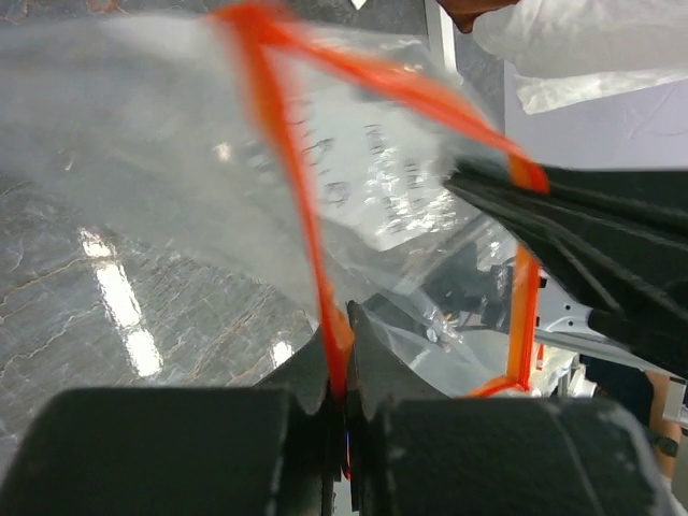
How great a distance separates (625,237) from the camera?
4.63 inches

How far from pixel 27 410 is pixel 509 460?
0.300m

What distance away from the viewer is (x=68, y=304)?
9.90 inches

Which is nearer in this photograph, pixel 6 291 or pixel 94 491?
pixel 94 491

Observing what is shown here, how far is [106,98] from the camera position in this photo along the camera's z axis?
250mm

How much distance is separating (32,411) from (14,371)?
0.028 meters

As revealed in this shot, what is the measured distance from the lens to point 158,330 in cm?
29.8

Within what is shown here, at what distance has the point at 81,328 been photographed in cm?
25.9

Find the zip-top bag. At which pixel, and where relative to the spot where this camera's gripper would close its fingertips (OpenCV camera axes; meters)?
[139,151], offset (-0.135, -0.089, 0.121)

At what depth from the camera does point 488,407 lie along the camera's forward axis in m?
0.034

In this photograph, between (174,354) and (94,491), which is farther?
(174,354)

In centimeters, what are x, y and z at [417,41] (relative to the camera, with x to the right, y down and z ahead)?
(7.9, -25.4, 48.7)

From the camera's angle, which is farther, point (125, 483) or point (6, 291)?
point (6, 291)

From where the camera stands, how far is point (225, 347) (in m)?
0.344

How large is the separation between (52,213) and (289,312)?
0.208 metres

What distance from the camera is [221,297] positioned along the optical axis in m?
0.335

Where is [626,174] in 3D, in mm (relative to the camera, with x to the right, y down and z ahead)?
(79, -24, 120)

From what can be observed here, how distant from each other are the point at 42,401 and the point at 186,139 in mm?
187

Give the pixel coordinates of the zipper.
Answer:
(306, 204)
